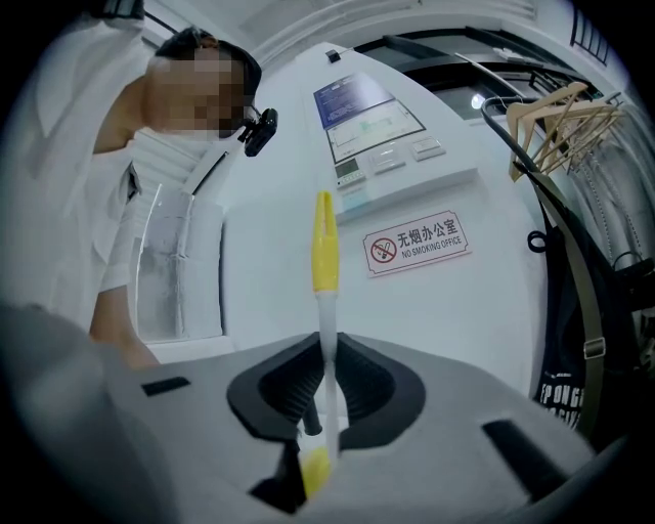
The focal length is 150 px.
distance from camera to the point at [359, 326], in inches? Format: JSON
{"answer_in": 14.6}
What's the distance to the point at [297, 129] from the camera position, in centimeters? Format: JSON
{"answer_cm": 66.5}
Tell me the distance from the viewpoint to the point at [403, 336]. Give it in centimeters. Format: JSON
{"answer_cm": 31.6}
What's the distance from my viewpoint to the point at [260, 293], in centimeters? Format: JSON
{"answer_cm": 54.3}
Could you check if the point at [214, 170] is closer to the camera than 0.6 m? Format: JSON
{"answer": false}
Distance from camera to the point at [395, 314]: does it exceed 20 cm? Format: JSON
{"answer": true}
